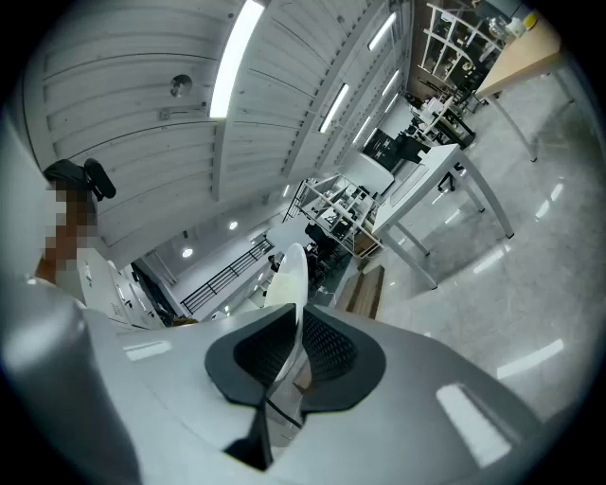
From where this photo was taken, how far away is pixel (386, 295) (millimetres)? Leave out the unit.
1309
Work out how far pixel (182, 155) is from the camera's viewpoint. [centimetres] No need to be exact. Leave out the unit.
116
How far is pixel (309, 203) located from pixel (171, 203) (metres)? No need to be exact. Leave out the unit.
2.39
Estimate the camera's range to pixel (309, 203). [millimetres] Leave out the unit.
2953
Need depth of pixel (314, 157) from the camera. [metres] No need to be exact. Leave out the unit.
3.91
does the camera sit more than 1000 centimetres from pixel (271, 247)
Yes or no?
No.
